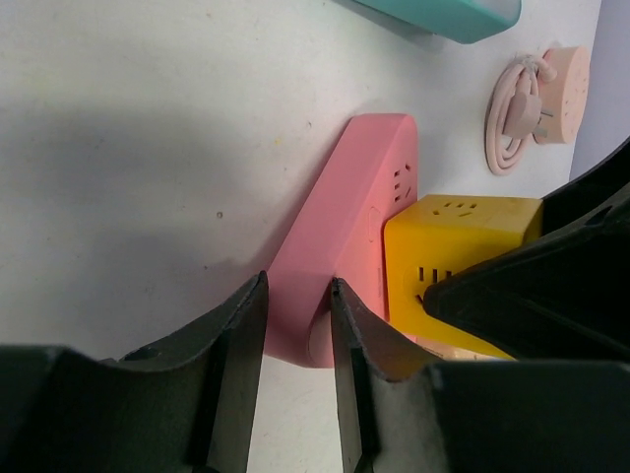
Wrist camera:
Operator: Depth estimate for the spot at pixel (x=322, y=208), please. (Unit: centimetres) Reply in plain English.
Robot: The distance from the camera to the spot at pixel (x=322, y=208) is 17.1 cm.
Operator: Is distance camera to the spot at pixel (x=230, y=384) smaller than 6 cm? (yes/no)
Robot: no
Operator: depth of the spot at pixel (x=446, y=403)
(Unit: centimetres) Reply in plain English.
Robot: In camera coordinates, the spot at pixel (x=446, y=403) has a depth of 3.3 cm.
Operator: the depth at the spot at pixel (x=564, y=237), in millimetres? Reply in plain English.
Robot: The spot at pixel (x=564, y=237) sits 124 mm from the camera.
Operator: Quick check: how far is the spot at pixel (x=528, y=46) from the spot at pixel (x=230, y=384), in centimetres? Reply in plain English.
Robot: The distance of the spot at pixel (x=528, y=46) from the spot at pixel (x=230, y=384) is about 42.4 cm.
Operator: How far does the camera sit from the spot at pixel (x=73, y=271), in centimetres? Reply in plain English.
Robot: The camera sees the spot at pixel (x=73, y=271) at a depth of 12.6 cm.
